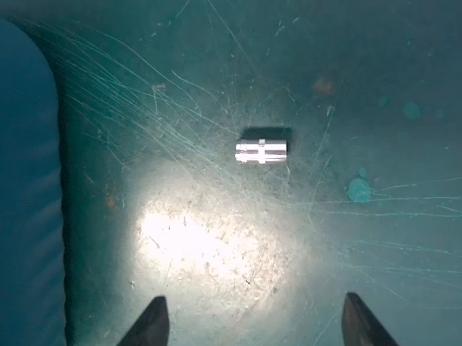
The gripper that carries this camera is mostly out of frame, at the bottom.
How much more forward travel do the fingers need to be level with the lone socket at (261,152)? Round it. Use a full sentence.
The along-axis distance from the fingertips to the lone socket at (261,152) works out to 0.08 metres.
